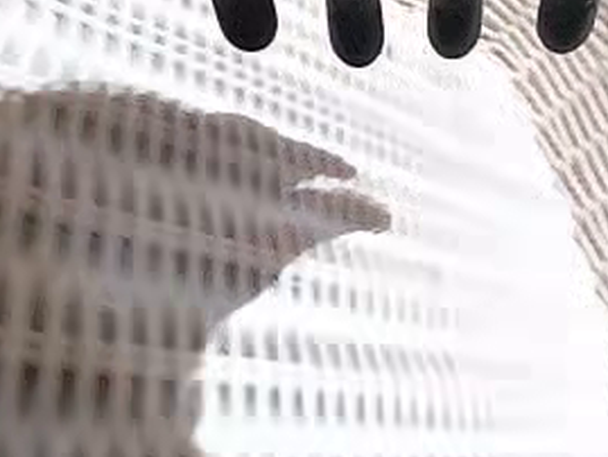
What's the straight distance from pixel <572, 134> over to pixel <532, 39>?
A. 0.092 m
B. 0.047 m
B

What's the straight distance from pixel <209, 111> over to pixel <520, 446>?
A. 0.121 m
B. 0.086 m
A

What's the straight distance from pixel <543, 123> over to pixel <602, 263>?
A. 0.007 m
B. 0.067 m
C. 0.032 m
D. 0.015 m
B

